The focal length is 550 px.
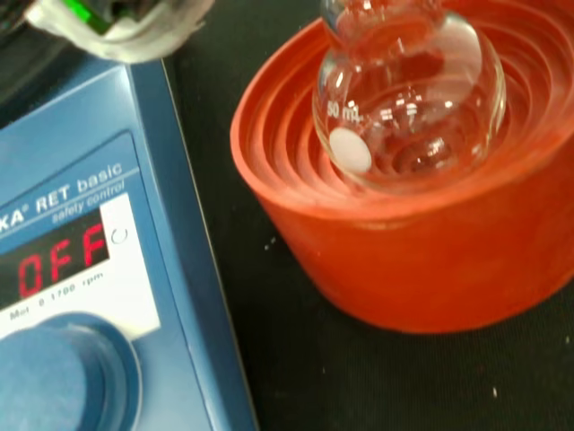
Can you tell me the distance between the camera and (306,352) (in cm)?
15.4

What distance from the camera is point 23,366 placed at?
0.397 ft

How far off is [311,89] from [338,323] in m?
0.070

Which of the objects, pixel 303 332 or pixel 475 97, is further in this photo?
pixel 303 332

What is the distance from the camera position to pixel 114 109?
0.524 ft

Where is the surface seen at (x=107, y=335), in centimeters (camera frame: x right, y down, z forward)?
(-4.3, 2.8, 13.0)

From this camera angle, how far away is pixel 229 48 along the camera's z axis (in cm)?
28.7

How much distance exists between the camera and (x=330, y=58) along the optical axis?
0.143 m

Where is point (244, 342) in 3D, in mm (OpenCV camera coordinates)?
(-14, 38, 165)

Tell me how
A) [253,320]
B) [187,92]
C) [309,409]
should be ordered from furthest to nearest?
[187,92] → [253,320] → [309,409]

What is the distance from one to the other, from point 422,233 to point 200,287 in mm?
56

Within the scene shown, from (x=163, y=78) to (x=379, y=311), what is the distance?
114mm

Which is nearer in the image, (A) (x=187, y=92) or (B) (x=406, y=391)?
(B) (x=406, y=391)

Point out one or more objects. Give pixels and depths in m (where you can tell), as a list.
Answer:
- blue stirrer plate (81, 268): 0.141 m
- red ribbed ring stand (421, 251)
- small clear round-bottom flask (408, 94)

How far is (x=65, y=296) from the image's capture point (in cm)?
13.9

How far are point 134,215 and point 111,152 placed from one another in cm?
2.3

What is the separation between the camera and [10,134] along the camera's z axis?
169mm

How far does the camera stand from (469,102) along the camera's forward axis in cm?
13.1
